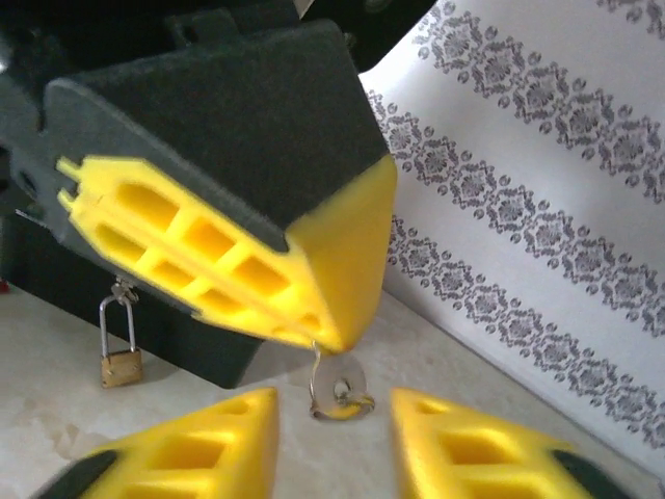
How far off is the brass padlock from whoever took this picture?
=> 329mm
